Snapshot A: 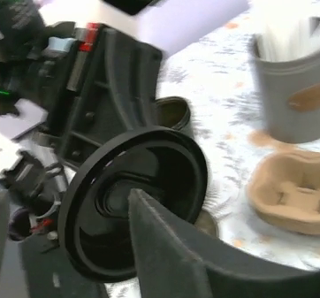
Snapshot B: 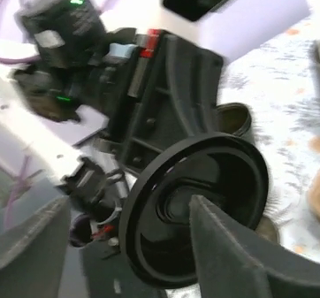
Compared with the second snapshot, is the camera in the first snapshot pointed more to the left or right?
Right.

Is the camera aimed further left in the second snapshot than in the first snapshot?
Yes.

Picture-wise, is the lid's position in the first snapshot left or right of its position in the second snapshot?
Left.

